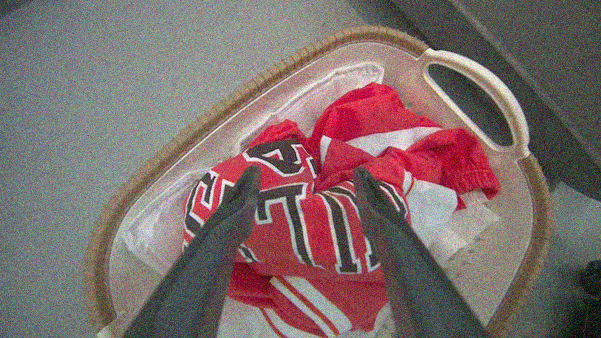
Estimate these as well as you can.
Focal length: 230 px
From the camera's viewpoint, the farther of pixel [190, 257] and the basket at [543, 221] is the basket at [543, 221].
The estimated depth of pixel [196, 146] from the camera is 153 millimetres.
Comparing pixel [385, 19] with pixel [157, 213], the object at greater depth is pixel [385, 19].
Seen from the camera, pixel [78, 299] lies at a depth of 237 millimetres.
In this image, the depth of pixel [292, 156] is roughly 159 millimetres.
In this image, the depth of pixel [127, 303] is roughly 132 millimetres.
